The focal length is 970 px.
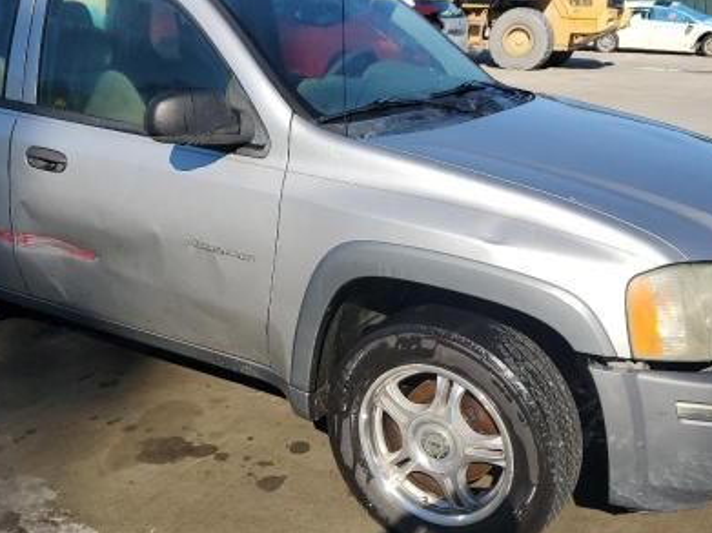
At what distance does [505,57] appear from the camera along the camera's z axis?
20.6 m

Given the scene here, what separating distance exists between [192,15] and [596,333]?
171 centimetres

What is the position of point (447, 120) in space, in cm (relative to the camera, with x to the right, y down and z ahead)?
(31, -50, 335)

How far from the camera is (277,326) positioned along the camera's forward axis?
3163 mm

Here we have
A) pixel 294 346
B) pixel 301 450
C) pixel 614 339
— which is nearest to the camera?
pixel 614 339

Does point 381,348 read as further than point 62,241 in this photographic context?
No

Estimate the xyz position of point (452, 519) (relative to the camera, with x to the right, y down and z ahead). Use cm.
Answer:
(30, 78, 304)

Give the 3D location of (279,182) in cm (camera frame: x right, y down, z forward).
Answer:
(-24, -26, 306)

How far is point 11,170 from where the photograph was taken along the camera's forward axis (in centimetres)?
361

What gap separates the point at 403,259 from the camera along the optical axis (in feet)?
9.28

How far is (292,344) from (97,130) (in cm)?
106

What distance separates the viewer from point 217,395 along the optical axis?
164 inches

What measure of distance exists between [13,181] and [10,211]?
0.13 meters

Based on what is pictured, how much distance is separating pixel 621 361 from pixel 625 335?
0.26 ft

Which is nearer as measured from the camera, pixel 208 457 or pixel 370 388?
pixel 370 388

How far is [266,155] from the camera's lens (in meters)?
3.09

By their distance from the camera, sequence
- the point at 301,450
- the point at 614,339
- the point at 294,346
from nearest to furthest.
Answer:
1. the point at 614,339
2. the point at 294,346
3. the point at 301,450

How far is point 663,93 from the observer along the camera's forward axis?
1650 cm

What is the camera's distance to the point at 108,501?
11.0ft

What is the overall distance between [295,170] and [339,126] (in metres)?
0.21

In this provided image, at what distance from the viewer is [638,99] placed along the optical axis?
15.5m

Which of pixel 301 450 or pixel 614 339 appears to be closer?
pixel 614 339

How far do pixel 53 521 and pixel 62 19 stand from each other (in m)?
1.82
